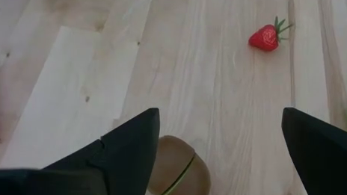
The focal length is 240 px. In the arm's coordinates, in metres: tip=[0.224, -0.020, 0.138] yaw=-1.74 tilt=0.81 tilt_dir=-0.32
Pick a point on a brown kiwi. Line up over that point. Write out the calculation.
Brown kiwi: pixel (178, 178)
Where the gripper would land: (193, 155)
Offset right in the image ≈ -0.012 m
Offset up in the image ≈ -0.018 m
Image right, in the arm's axes = (cos(yaw), sin(yaw)) = (cos(-1.74), sin(-1.74)) = (-0.168, -0.986)
Image up, in the arm's axes = (-sin(yaw), cos(yaw)) = (0.986, -0.168)
Move = offset right × image right + offset up × image up = -0.012 × (-0.168, -0.986) + (-0.018) × (0.986, -0.168) = (-0.016, 0.015) m
Target = tip + move = (0.224, -0.020) + (-0.016, 0.015) = (0.208, -0.005) m
Distance to move = √((-0.016)² + 0.015²) = 0.022 m
Already lined up (within 0.02 m)? 0.022 ≥ 0.02, so no
